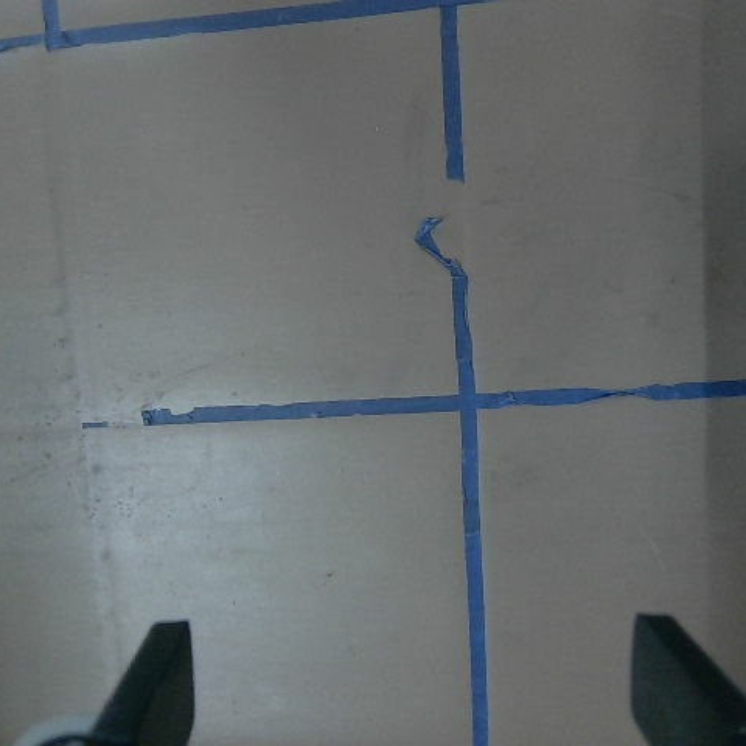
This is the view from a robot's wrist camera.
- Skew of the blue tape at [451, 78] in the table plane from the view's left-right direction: 87°
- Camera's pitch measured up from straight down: 9°
